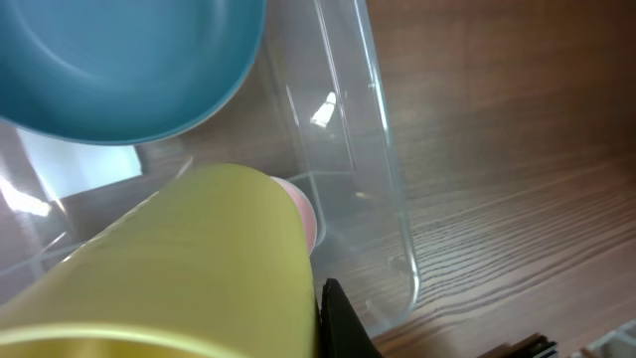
Query: What is the true 3D distance from the surface at [534, 291] to the surface at [113, 130], in mm?
Result: 521 mm.
Query: What is the true 3D distance from the surface at [522, 66] to the surface at [370, 105], in mm?
Result: 215 mm.
Query: What is the true 3D distance from the surface at [48, 255] to the surface at [133, 77], in mm?
Result: 158 mm.
Query: Find the depth of the surface at [113, 130]. (in mm)
Result: 222 mm.
Query: Pick the farther one: the surface at [534, 291] or the surface at [48, 255].
Result: The surface at [534, 291].
Query: quick check: the surface at [370, 105] or the surface at [133, 77] closer to cam?
Result: The surface at [133, 77].
Query: What's the depth of the surface at [402, 152] in this frame, in mm?
Result: 350 mm.
